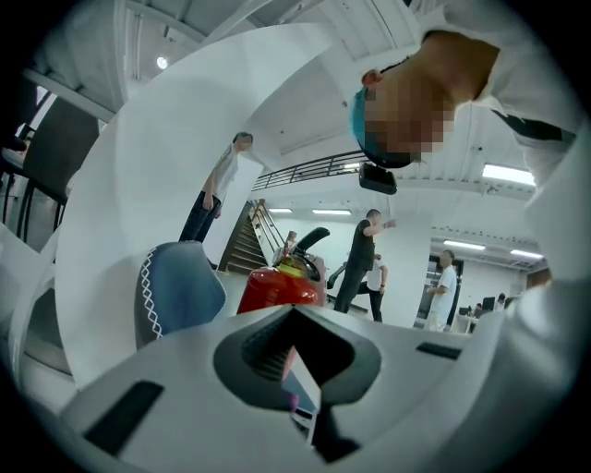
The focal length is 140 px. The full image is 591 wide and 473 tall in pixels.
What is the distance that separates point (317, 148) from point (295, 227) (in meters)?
3.453

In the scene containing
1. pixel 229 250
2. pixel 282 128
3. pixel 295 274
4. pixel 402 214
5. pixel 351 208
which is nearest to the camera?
pixel 295 274

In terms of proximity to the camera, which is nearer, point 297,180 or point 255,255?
point 255,255

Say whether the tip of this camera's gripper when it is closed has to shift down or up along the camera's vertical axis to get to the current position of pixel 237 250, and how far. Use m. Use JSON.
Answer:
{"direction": "down", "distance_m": 0.248}

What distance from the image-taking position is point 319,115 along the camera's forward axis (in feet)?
12.082

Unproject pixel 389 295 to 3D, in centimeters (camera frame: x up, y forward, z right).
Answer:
(-123.0, 245.4, 197.9)

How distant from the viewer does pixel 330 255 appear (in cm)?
357.0

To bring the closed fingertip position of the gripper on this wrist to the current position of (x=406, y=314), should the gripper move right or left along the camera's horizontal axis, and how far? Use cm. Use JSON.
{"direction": "right", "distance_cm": 223.9}

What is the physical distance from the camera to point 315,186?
3.181m

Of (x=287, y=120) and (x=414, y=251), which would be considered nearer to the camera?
(x=414, y=251)

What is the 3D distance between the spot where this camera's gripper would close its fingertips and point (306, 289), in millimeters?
103

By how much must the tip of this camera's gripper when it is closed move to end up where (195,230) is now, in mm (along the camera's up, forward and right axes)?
(98, 814, -755)

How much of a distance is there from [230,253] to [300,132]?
509.4 cm

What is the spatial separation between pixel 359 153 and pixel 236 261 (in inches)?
143.45

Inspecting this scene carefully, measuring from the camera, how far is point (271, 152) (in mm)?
5776

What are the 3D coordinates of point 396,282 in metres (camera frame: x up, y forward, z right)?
(-0.961, 2.455, 2.137)

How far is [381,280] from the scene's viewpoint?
5.914ft

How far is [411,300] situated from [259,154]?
7102 millimetres

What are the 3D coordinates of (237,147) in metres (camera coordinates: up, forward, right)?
(0.888, 1.194, -0.562)

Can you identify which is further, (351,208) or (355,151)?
(351,208)

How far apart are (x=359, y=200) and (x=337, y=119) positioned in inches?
115.99

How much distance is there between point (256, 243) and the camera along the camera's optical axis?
354.5 cm

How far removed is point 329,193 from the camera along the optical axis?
10.028ft

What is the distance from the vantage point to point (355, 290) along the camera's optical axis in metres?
1.493

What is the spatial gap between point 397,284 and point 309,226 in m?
2.806

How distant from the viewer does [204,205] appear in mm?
950

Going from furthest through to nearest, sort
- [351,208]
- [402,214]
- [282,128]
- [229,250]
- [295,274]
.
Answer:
[282,128], [351,208], [402,214], [229,250], [295,274]
